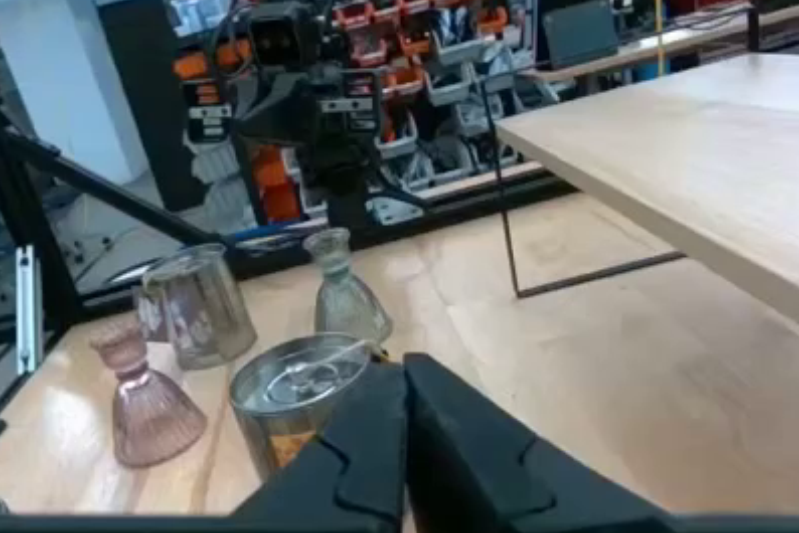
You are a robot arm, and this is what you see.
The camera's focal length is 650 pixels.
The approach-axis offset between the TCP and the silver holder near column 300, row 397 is 18 cm.
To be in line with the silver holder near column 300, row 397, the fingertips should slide 3 cm to the left.
